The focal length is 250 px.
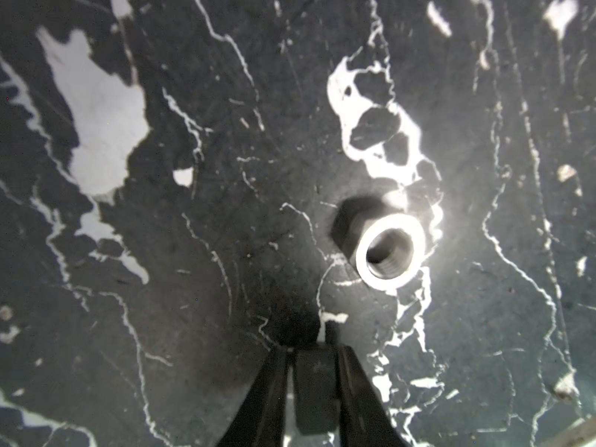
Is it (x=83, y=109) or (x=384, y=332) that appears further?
(x=384, y=332)

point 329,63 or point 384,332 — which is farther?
point 384,332

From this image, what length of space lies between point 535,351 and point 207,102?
16.6 centimetres

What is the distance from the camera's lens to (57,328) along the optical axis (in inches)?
3.46

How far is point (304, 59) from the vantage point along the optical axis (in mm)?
73

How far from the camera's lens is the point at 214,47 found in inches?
2.77

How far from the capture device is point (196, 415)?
102 mm

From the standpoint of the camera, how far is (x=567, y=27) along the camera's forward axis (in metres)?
0.075

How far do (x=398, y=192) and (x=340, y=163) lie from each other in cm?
2.3

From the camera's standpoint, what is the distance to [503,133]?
83mm

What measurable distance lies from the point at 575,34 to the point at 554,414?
0.162 meters

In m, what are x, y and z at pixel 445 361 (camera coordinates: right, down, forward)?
(0.064, 0.056, 0.106)

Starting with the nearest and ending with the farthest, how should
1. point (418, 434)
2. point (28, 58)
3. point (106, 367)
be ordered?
point (28, 58), point (106, 367), point (418, 434)

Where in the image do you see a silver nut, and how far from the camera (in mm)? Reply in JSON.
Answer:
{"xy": [390, 251], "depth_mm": 89}

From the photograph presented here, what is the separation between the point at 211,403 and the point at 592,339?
174mm

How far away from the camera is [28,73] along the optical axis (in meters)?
0.069

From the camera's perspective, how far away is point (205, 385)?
98 millimetres

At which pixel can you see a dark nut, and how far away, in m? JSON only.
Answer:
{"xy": [313, 386], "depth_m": 0.084}

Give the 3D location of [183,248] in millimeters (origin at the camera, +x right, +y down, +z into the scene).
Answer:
(-37, 8, 84)
